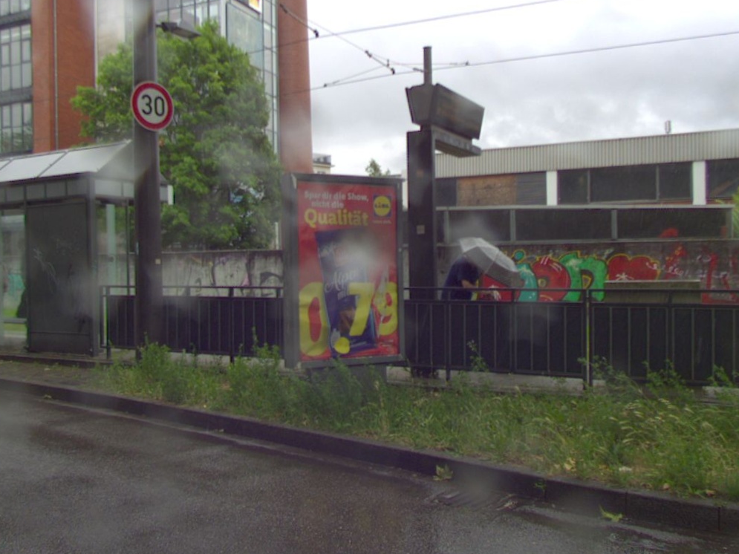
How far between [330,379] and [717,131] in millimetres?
18440

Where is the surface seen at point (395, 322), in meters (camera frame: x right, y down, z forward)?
(0.25, 0.45, 7.64)

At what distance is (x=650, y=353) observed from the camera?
715 cm

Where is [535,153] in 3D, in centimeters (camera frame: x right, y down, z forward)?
(513, -376, 2362)

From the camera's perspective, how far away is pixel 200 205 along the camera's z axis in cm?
3126

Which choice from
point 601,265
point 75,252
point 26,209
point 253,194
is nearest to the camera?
point 75,252

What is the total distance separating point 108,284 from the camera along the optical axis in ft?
34.6

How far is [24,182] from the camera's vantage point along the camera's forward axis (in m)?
10.7

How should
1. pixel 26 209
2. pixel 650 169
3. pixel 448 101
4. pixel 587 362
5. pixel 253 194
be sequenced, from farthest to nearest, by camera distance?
pixel 253 194 → pixel 650 169 → pixel 26 209 → pixel 448 101 → pixel 587 362

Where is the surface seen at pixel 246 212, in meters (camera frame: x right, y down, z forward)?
(-5.53, -2.82, 32.86)

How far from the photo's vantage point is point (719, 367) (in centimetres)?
689

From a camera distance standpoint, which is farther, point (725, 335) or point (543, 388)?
point (543, 388)

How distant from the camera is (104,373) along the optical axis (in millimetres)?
8701

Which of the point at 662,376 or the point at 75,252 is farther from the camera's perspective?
the point at 75,252

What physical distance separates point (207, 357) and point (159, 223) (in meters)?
23.1

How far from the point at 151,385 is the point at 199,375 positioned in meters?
0.58

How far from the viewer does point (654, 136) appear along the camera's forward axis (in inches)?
879

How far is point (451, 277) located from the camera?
886 cm

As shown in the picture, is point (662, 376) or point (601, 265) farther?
point (601, 265)

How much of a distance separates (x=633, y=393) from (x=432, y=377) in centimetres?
235

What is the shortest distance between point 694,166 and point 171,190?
16.2 m

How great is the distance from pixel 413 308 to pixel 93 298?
481 centimetres

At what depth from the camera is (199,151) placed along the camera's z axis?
102 feet
